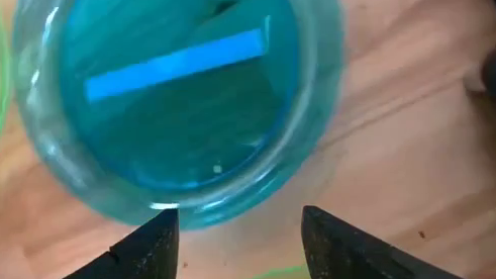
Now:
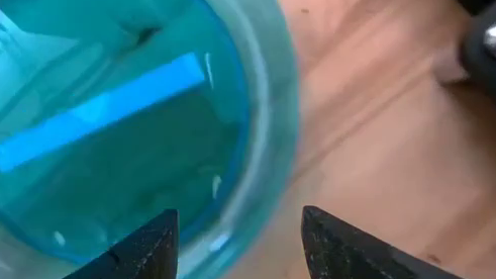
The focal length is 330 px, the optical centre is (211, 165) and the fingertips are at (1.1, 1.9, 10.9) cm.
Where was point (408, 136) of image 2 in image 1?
[426, 132]
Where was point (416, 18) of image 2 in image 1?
[465, 27]
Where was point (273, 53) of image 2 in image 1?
[324, 41]
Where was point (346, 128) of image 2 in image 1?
[373, 116]
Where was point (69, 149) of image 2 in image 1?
[145, 92]
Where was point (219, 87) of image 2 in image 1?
[274, 63]
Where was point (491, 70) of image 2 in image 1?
out of view
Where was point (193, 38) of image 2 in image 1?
[261, 16]
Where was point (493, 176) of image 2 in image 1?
[491, 177]
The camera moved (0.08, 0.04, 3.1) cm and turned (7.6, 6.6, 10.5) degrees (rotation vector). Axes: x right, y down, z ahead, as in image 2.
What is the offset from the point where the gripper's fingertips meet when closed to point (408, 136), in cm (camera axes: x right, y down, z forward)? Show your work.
Match in image 1: (426, 132)
Lens distortion: small
Corrected for the turn = (426, 132) rotated by (-7.6, -6.6, -10.5) degrees = (369, 144)
Shift in x = 369 - 408 = -39 px
Pixels from centre = 369 - 211 = 158 px
Depth = (focal length * move right - pixels from centre * move ahead) / shift = (330 * 0.08 - 158 * 3.1) / (-39) = (26.4 - 489.8) / (-39) = -463.4 / (-39) = 11.9 cm
Right of the camera = (x - centre x) * depth / focal length = (408 - 211) * 11.9 / 330 = 7.1 cm
Down from the camera = (y - centre y) * depth / focal length = (136 - 165) * 11.9 / 330 = -1.0 cm
From the fingertips = (right, down, depth) - fingertips = (7.1, -1.0, 11.9) - (1.1, 1.9, 10.9) = (6.0, -2.9, 1.0) cm
Between the fingers? no
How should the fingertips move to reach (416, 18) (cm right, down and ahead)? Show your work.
Match in image 1: (465, 27)
Lens distortion: small
Corrected for the turn = (465, 27) rotated by (-7.6, -6.6, -10.5) degrees = (377, 49)
Shift in x = 377 - 416 = -39 px
Pixels from centre = 377 - 211 = 166 px
Depth = (focal length * move right - pixels from centre * move ahead) / shift = (330 * 0.08 - 166 * 3.1) / (-39) = (26.4 - 514.6) / (-39) = -488.2 / (-39) = 12.5 cm
Right of the camera = (x - centre x) * depth / focal length = (416 - 211) * 12.5 / 330 = 7.8 cm
Down from the camera = (y - centre y) * depth / focal length = (18 - 165) * 12.5 / 330 = -5.6 cm
From the fingertips = (right, down, depth) - fingertips = (7.8, -5.6, 12.5) - (1.1, 1.9, 10.9) = (6.7, -7.5, 1.6) cm
Between the fingers? no
